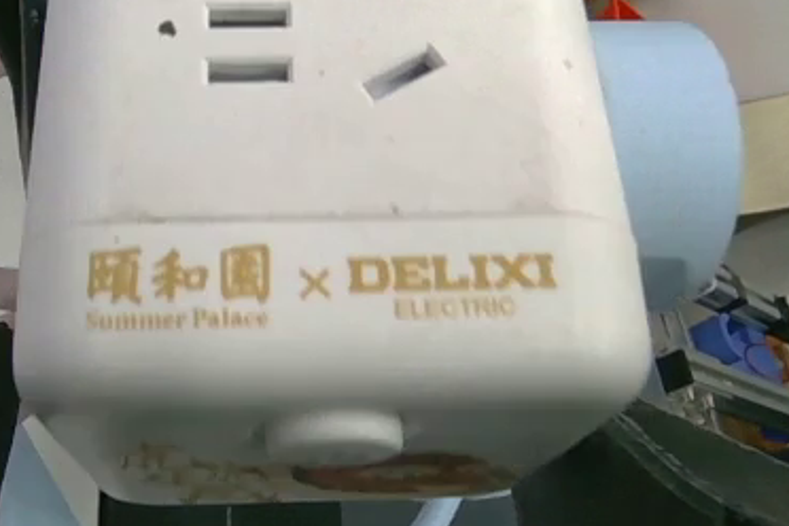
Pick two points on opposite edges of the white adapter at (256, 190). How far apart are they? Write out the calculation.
Real size ≈ 5.1 cm
Edge pixels: (30, 190), (620, 190)
Size in the image = 620 − 30 = 590 px
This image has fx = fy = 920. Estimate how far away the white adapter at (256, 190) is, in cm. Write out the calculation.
Distance from the camera = focal length × real size / size in the image = 920 × 5.1 / 590 = 8.0 cm
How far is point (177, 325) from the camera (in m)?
0.07
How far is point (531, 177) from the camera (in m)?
0.08
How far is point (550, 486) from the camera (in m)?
0.12
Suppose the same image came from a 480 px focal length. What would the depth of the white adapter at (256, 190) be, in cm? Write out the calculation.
Distance from the camera = focal length × real size / size in the image = 480 × 5.1 / 590 = 4.1 cm
